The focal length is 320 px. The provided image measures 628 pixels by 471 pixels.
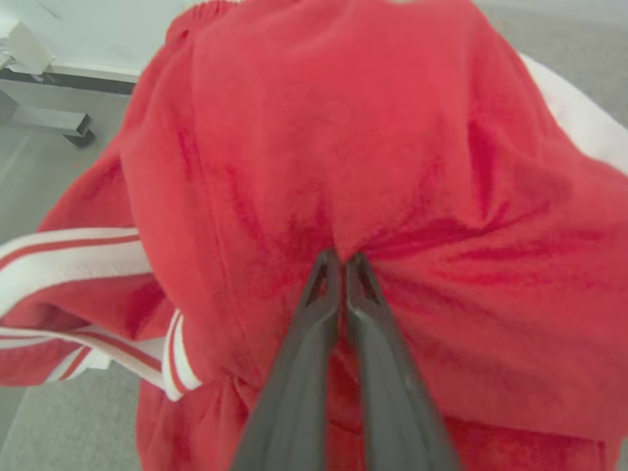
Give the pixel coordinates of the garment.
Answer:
[408,164]

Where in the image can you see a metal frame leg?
(9,108)

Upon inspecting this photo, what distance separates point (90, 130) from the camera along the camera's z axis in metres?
0.676

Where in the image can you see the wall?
[98, 31]

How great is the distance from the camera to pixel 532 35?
185mm

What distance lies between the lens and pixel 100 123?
0.684 metres

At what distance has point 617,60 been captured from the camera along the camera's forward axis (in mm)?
173
